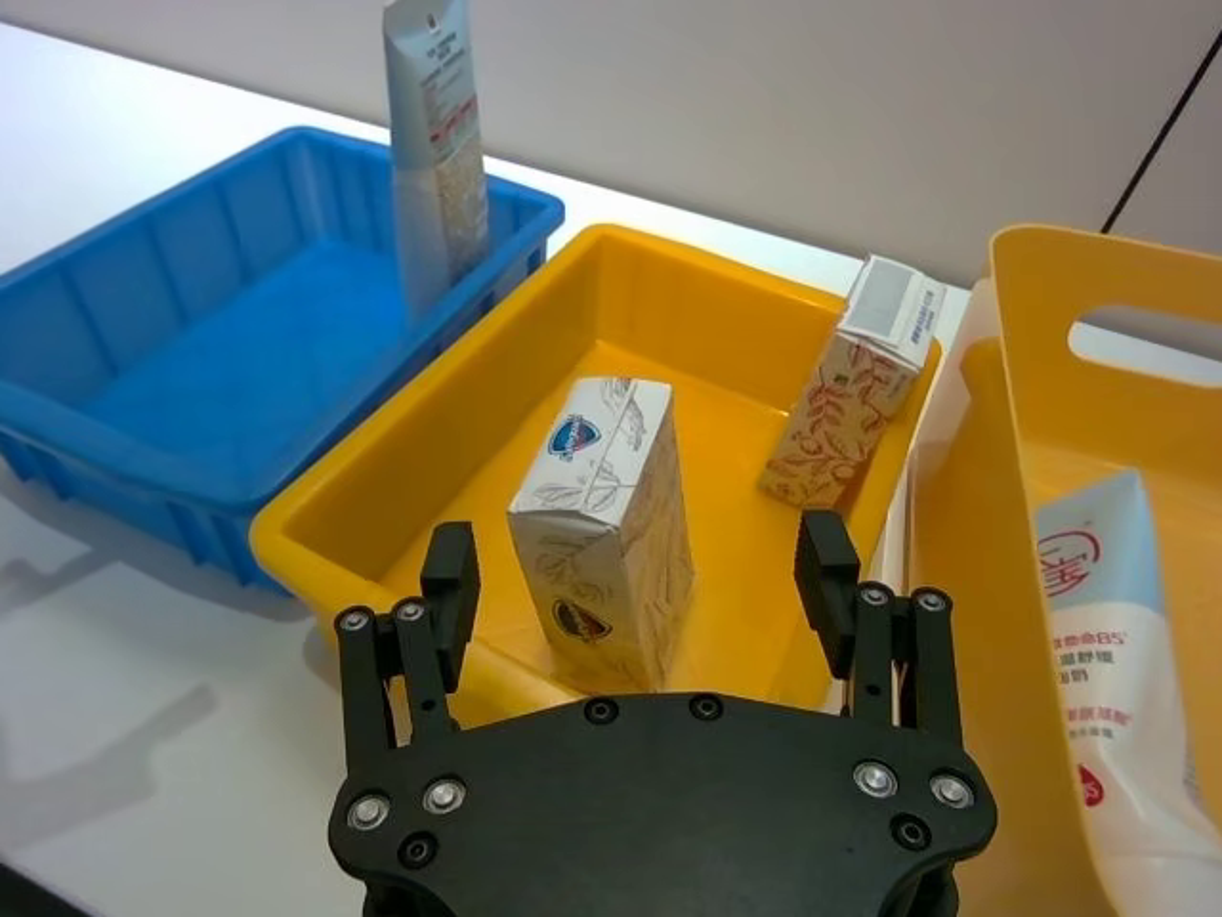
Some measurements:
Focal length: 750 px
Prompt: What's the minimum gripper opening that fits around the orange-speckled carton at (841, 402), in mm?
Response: about 34 mm

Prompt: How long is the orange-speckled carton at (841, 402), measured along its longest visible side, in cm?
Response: about 11 cm

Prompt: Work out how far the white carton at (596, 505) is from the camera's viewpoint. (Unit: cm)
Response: about 21 cm

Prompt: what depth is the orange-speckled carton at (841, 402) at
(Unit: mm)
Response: about 296 mm

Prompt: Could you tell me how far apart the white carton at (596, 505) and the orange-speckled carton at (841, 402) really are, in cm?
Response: about 14 cm

